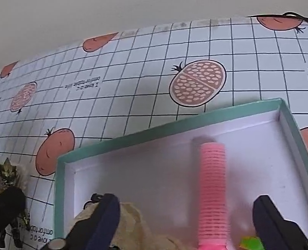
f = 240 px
Q1. Let me check the distance from the shallow box @ x=169, y=129 to the pink ribbed hair roller @ x=211, y=198.
A1. About 76 millimeters apart.

Q2. i need the depth for the pink ribbed hair roller @ x=211, y=198
A2. Close to 164 millimeters.

Q3. Which is closer to the camera if you compare the spot at pixel x=52, y=61 and the shallow box @ x=169, y=129?
A3. Looks like the shallow box @ x=169, y=129.

